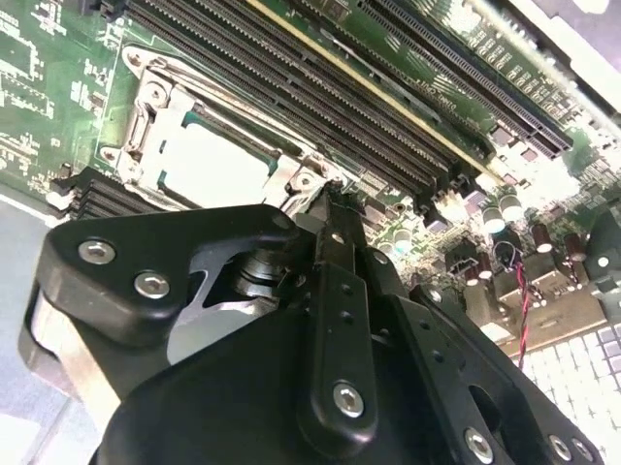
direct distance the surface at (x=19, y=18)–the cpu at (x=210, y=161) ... 85 mm
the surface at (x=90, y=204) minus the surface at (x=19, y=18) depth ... 59 mm
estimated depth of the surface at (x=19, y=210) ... 210 mm
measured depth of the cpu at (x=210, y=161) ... 165 mm
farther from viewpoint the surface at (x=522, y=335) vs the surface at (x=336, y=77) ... the surface at (x=522, y=335)
